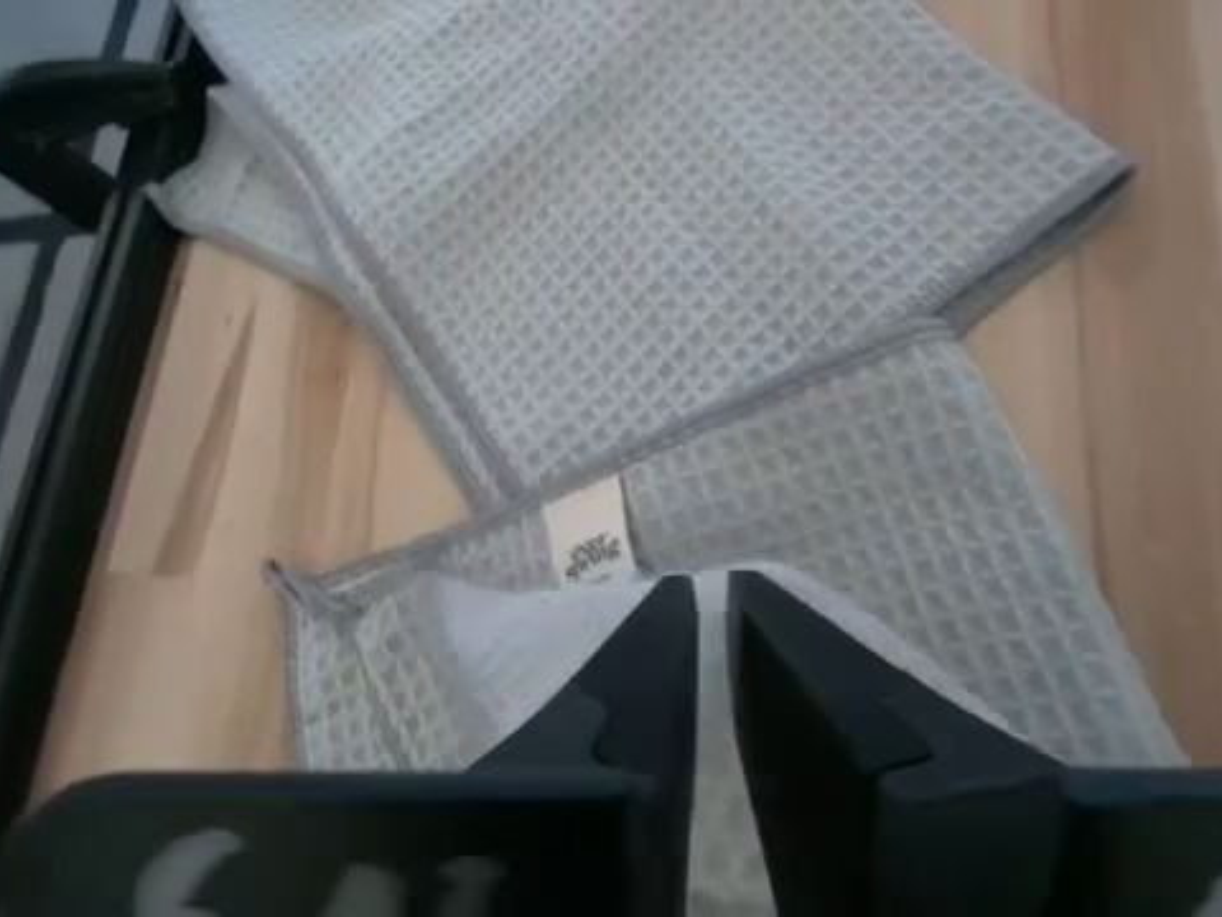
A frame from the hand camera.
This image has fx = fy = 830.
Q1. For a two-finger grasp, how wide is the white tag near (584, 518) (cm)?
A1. My estimate is 2.2 cm.

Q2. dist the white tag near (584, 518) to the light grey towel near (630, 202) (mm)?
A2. Around 104 mm.

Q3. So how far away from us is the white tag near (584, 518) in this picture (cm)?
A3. Looks like 24.1 cm.

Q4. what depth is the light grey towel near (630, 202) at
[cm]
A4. About 26.5 cm.

